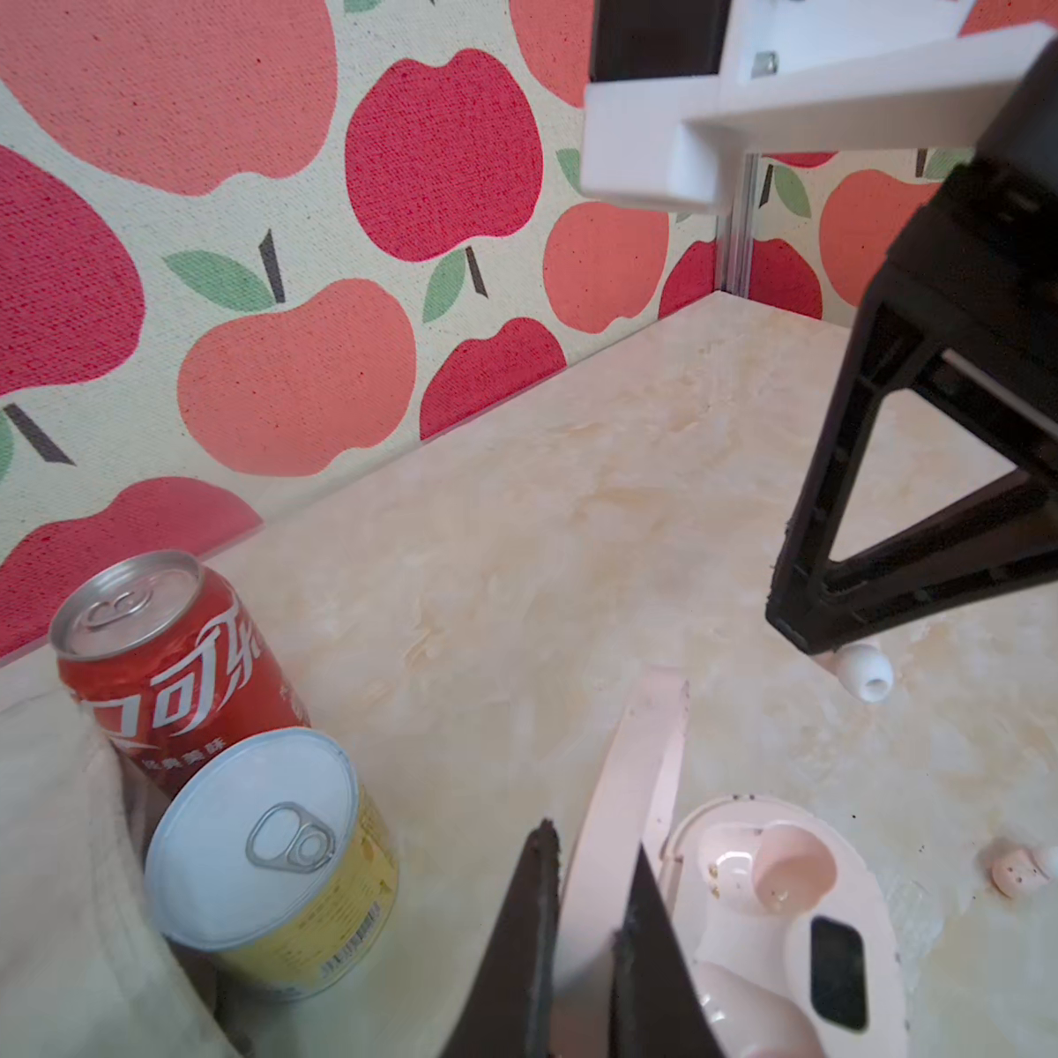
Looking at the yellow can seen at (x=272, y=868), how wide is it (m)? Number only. 0.093
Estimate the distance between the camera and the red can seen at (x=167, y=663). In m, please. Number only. 0.223
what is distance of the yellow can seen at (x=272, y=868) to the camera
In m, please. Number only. 0.210
